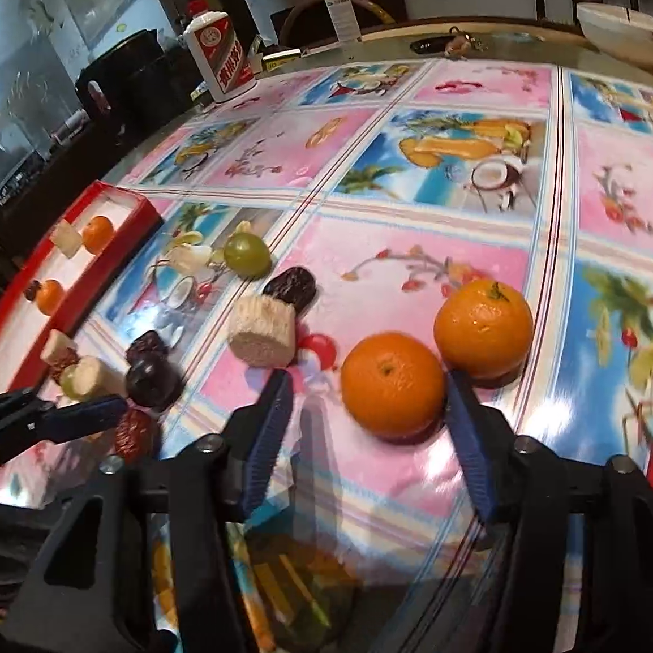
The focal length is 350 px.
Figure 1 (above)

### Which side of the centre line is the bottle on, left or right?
Left.

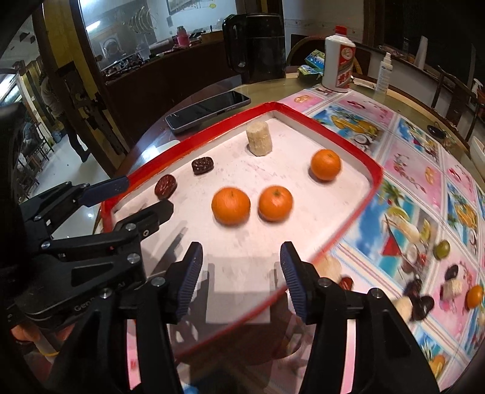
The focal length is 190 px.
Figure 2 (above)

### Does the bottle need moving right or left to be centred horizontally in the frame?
Left.

